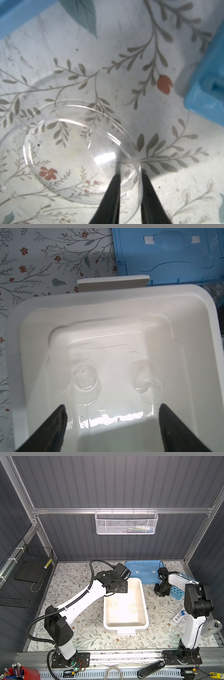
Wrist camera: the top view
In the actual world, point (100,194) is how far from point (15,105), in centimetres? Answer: 9 centimetres
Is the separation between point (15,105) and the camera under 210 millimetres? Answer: Yes
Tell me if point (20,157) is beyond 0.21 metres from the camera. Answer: No
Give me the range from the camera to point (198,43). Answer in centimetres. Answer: 6 centimetres
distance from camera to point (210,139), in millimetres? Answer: 72 millimetres
